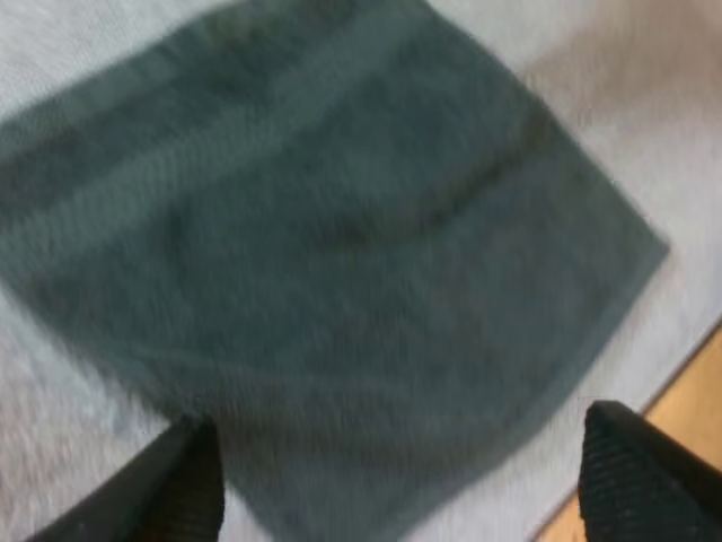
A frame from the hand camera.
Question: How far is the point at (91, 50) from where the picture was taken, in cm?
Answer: 32.2 cm

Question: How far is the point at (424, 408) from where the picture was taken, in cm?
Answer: 34.3 cm

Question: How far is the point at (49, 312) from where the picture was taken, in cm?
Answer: 29.0 cm

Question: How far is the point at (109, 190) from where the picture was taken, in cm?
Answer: 31.0 cm

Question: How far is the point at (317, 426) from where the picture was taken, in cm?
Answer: 32.0 cm

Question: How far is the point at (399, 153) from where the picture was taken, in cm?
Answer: 36.7 cm

